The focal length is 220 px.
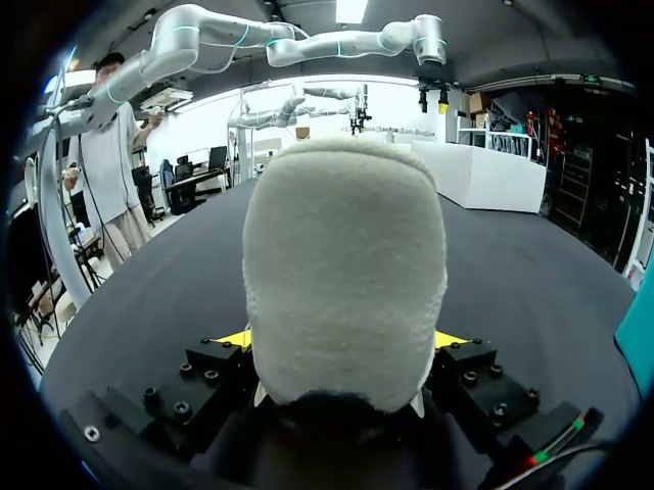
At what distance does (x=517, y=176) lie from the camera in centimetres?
36.6

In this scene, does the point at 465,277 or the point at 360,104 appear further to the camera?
the point at 360,104

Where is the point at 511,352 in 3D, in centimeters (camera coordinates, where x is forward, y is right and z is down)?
(10.9, 12.6, 7.6)

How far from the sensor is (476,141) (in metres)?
3.588

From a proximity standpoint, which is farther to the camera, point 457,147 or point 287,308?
point 457,147

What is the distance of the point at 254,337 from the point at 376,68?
5110 millimetres

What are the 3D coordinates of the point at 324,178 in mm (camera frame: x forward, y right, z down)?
(51, -4, -18)

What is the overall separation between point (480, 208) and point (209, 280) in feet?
1.708

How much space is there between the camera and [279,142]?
410.7 centimetres

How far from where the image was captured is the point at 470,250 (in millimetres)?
247

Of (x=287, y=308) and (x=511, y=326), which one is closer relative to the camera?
(x=287, y=308)

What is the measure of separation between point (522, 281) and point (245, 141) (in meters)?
2.222

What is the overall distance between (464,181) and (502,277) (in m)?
0.289

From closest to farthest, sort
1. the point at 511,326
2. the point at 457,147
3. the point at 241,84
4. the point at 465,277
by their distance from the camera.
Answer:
the point at 511,326 < the point at 465,277 < the point at 457,147 < the point at 241,84

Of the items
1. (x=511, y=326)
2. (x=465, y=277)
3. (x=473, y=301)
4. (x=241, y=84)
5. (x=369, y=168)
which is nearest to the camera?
(x=369, y=168)

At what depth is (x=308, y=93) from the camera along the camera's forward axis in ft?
3.954

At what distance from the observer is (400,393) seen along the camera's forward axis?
0.182ft

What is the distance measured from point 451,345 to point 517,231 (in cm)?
38.0

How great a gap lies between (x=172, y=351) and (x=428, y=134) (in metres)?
4.457

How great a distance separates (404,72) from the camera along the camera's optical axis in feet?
10.777

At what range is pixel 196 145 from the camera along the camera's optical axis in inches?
147.31

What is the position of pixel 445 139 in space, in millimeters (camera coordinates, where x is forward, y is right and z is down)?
(3920, 2286, -2499)

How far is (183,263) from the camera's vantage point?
22.9cm
